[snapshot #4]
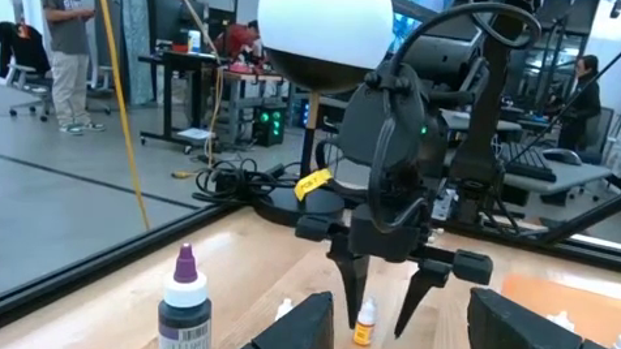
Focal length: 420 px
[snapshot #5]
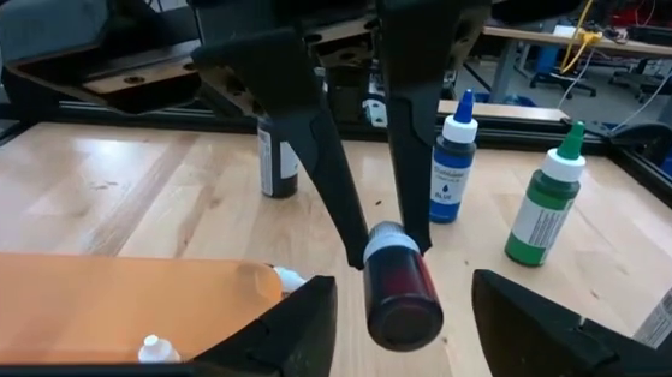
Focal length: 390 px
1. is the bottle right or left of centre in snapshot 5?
right
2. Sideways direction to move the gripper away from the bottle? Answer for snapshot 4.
right
